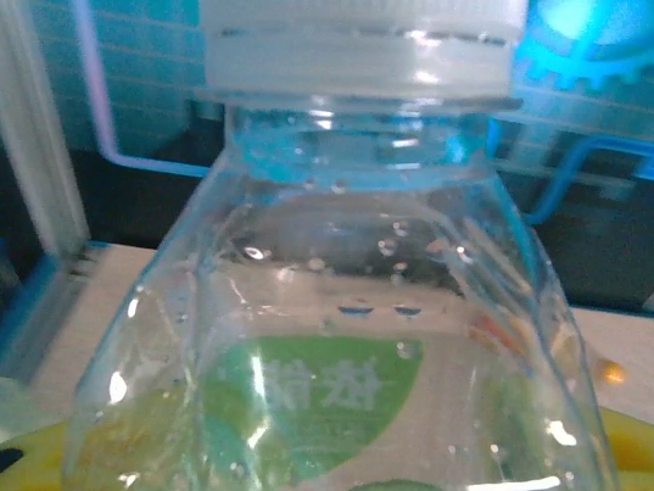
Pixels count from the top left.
**does the camera sit more than 0.27 m from point (501, 158)**
yes

**What's the camera depth reading for point (68, 74)?**
It's about 0.547 m away.

**please estimate depth for point (499, 155)**
It's about 0.587 m away.

**Not the pixel distance, the real one: how far is point (31, 189) from point (501, 158)?**
roughly 0.602 m

**Depth of point (21, 207) from the viewer?**
0.617 m from the camera.

**Tell me how far into the scene point (31, 189) sits, measured from the camera.**
I'd say 0.618 m.

**From where this photo was taken, how far away is point (581, 194)?**
0.620 m from the camera.

